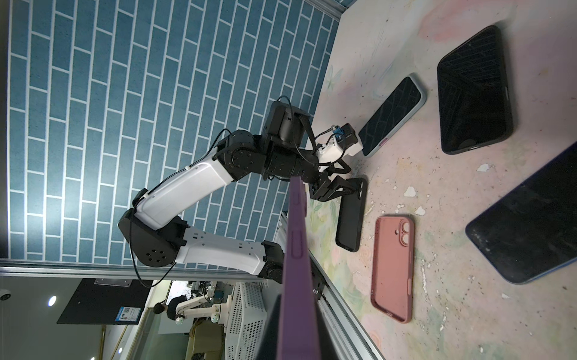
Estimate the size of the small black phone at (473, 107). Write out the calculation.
Real size: about 14.9 cm
Opposite edges: (465, 42), (478, 147)
Size in the image = sqrt((478 - 465)^2 + (147 - 42)^2) = 106 px
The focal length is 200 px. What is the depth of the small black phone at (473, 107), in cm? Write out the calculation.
Depth = focal length * real size / size in the image = 200 * 14.9 / 106 = 28.1 cm
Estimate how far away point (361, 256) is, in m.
0.413
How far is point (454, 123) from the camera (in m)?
0.285
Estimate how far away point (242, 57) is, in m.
0.674
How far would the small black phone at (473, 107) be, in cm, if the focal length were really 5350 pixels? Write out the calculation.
Depth = focal length * real size / size in the image = 5350 * 14.9 / 106 = 752.0 cm
